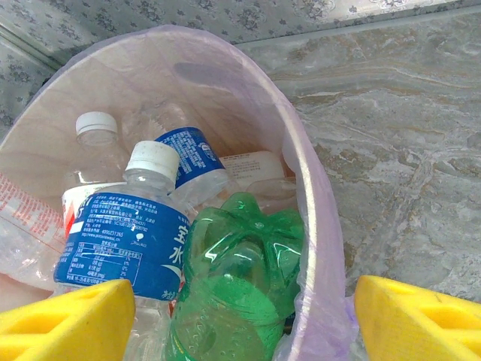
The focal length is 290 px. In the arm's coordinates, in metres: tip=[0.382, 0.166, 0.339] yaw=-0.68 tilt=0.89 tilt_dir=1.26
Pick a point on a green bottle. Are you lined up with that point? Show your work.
Green bottle: pixel (240, 286)
Going straight down, the gripper lands at: (276, 291)
Gap right in the picture ≈ -0.013 m
Gap up in the picture ≈ 0.003 m
Picture right, in the arm's axes = (cos(yaw), sin(yaw)) = (cos(-0.68), sin(-0.68)) = (0.778, -0.629)
Picture up, in the arm's axes = (-sin(yaw), cos(yaw)) = (0.629, 0.778)
Move = gap right · picture right + gap up · picture up = -0.013 · (0.778, -0.629) + 0.003 · (0.629, 0.778) = (-0.008, 0.011) m
Goal = tip + move = (0.382, 0.166) + (-0.008, 0.011) = (0.374, 0.177) m
Length of the move = √((-0.008)² + 0.011²) = 0.014 m
Lined up (within 0.02 m)? 0.014 < 0.02, so yes
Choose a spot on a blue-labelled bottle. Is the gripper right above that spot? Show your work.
Blue-labelled bottle: pixel (124, 240)
Going straight down, the gripper lands at: (276, 291)
Gap right in the picture ≈ -0.068 m
Gap up in the picture ≈ 0.024 m
Picture right, in the arm's axes = (cos(yaw), sin(yaw)) = (cos(-0.68), sin(-0.68)) = (0.778, -0.629)
Picture up, in the arm's axes = (-sin(yaw), cos(yaw)) = (0.629, 0.778)
Move = gap right · picture right + gap up · picture up = -0.068 · (0.778, -0.629) + 0.024 · (0.629, 0.778) = (-0.038, 0.061) m
Goal = tip + move = (0.382, 0.166) + (-0.038, 0.061) = (0.344, 0.227) m
Length of the move = √((-0.038)² + 0.061²) = 0.072 m
Lined up (within 0.02 m)? 0.072 ≥ 0.02, so no
